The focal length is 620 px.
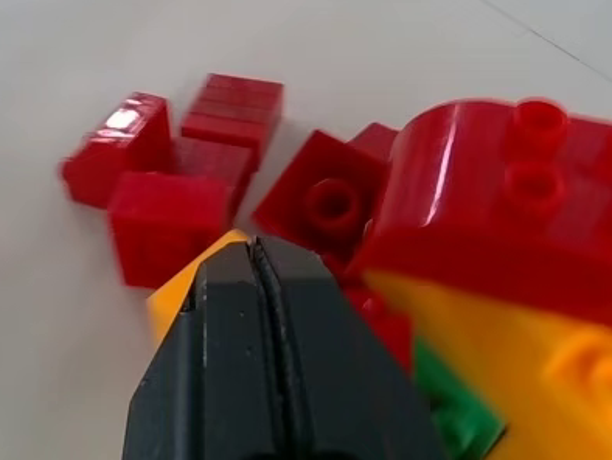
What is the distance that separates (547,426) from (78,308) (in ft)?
0.39

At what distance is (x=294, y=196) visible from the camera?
5.84 inches

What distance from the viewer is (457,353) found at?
114mm

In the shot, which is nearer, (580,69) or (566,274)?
(566,274)

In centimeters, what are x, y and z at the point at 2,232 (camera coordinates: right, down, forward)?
(-9.4, 0.1, 18.0)

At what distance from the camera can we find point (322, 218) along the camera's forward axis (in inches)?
5.66

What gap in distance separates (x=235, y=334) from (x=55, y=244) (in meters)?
0.13

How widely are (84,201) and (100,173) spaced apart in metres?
0.01

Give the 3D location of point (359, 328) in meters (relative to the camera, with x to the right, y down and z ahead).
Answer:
(0.006, 0.011, 0.072)

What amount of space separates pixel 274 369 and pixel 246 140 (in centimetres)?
13.4

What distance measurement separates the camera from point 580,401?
0.10 meters

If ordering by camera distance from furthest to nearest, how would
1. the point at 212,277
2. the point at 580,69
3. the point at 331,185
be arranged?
1. the point at 580,69
2. the point at 331,185
3. the point at 212,277

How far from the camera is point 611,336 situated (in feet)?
0.34

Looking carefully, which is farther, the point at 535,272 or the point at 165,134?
the point at 165,134

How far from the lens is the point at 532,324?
0.11 metres

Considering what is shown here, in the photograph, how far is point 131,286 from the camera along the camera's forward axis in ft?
0.55

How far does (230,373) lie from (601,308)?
0.06m

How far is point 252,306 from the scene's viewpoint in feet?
0.24

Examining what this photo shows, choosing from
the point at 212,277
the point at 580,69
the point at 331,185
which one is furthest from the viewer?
the point at 580,69

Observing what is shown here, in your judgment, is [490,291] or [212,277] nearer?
[212,277]

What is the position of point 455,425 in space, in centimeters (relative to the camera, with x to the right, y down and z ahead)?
(2.6, 3.4, 11.3)

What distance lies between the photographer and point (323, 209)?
146 millimetres
